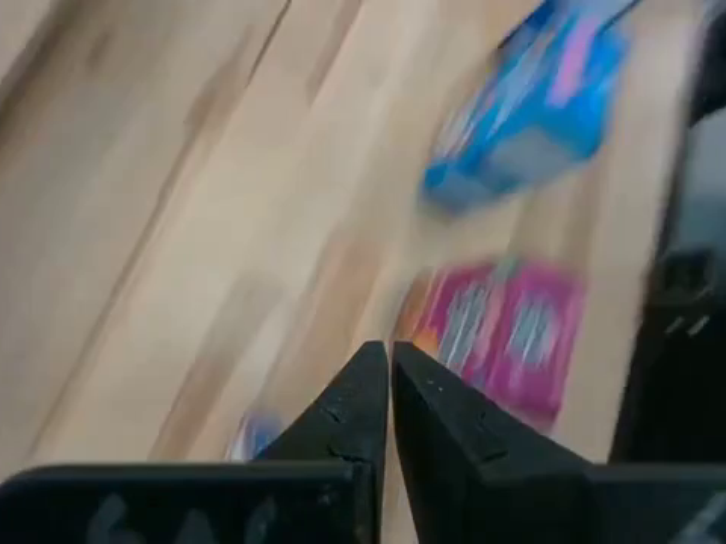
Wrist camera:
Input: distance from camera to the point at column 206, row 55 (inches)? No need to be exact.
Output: Approximately 12 inches
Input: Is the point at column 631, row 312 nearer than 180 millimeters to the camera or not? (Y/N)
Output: N
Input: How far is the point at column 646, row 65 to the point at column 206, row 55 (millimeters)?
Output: Approximately 422 millimeters
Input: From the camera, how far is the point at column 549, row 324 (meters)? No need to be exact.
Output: Approximately 0.23 meters
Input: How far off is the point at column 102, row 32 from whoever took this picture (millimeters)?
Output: Approximately 287 millimeters
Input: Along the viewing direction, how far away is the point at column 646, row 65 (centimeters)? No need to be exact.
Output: Approximately 49 centimeters
